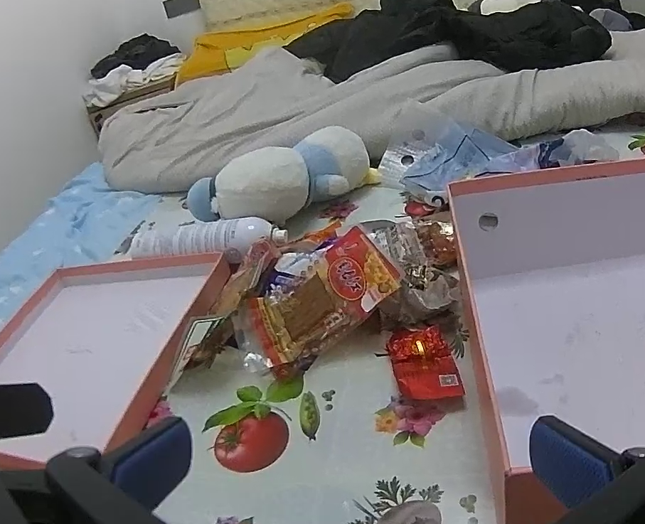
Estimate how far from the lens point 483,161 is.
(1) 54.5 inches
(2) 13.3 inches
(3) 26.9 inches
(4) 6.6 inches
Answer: 3
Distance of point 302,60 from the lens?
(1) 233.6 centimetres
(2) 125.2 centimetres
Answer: 2
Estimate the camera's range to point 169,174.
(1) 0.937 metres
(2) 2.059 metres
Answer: 1
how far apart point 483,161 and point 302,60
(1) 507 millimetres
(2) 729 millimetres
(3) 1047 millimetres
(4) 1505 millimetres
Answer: 2
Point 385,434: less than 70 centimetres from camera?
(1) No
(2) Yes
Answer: 2
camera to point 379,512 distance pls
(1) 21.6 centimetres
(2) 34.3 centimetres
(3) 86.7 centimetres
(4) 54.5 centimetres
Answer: 2
